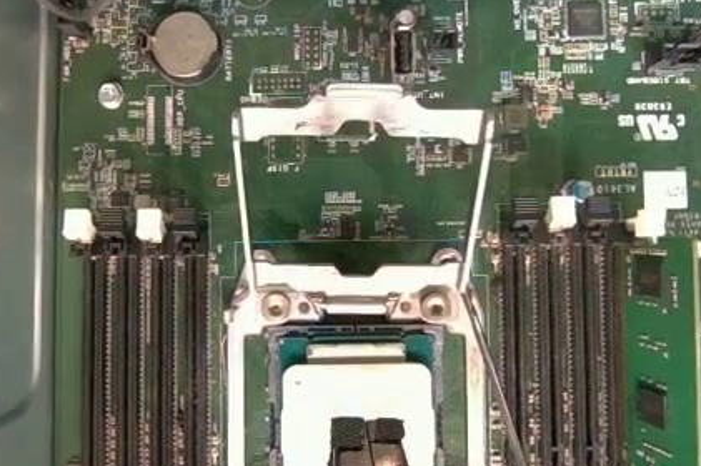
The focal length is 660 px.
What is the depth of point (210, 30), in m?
0.20
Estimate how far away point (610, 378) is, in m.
0.19
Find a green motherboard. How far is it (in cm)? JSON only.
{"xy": [368, 167], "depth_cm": 20.1}
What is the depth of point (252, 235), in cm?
19.9
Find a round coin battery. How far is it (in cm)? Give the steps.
Location: (187, 44)
Opposite edges: (160, 17), (211, 76)
Size in pixels = sqrt((211 - 160)^2 + (76 - 17)^2) = 78 px
True size ≈ 2.3 cm
Distance = focal length * true size / size in pixels = 660 * 2.3 / 78 = 19.5 cm
